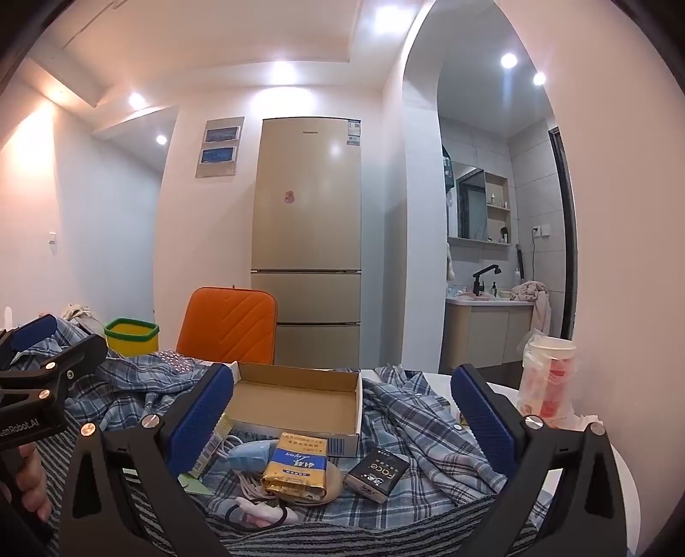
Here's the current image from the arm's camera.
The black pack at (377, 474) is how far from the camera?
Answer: Around 21.8 centimetres
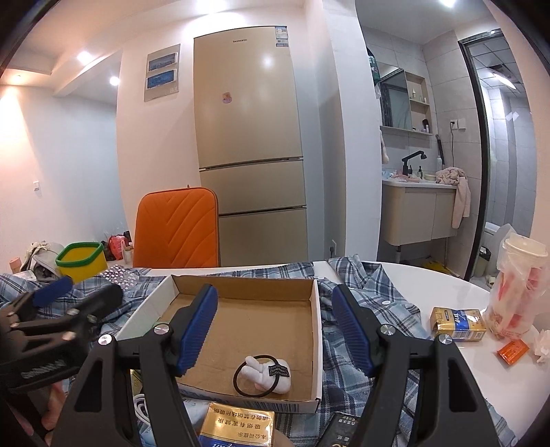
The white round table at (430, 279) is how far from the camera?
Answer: Around 32.6 centimetres
